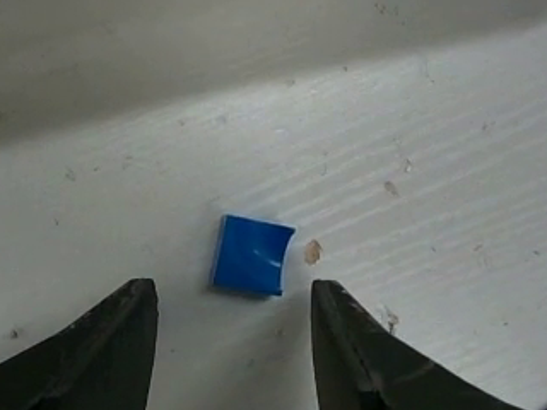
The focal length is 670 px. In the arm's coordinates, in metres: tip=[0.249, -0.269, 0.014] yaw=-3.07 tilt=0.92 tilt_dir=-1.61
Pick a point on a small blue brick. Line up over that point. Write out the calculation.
Small blue brick: at (252, 246)
Spot straight below the gripper: (242, 294)
Gap right in the picture ≈ 0.002 m
Gap up in the picture ≈ 0.010 m
Picture right, in the arm's axes = (cos(yaw), sin(yaw)) = (cos(-3.07), sin(-3.07)) = (-0.997, -0.072)
Picture up, in the arm's axes = (-sin(yaw), cos(yaw)) = (0.072, -0.997)
Move = gap right * picture right + gap up * picture up = 0.002 * (-0.997, -0.072) + 0.010 * (0.072, -0.997) = (-0.001, -0.010) m
New position = tip + move = (0.249, -0.269) + (-0.001, -0.010) = (0.248, -0.279) m
Distance to move = sqrt((-0.001)^2 + (-0.010)^2) = 0.010 m
Lined up to begin with (within 0.02 m)? 0.010 < 0.02, so yes
